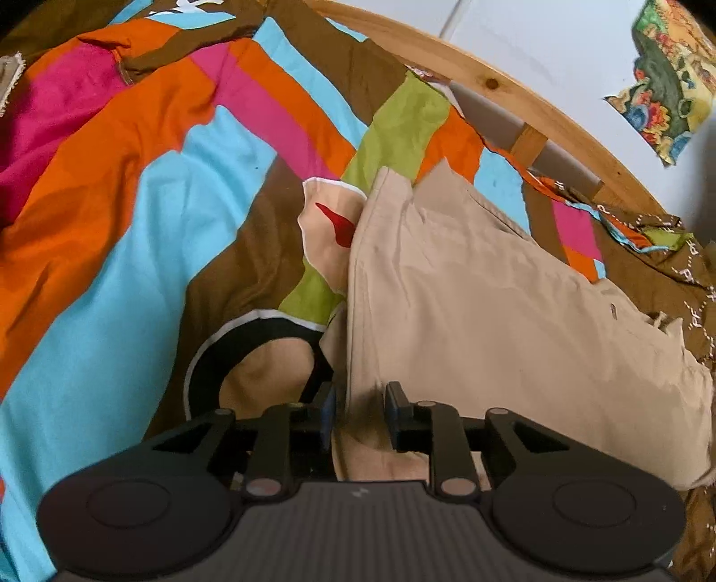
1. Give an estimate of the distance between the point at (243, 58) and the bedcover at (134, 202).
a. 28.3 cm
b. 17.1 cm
b
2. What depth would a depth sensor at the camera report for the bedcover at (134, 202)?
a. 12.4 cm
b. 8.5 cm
a
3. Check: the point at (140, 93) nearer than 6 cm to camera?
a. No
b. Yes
a
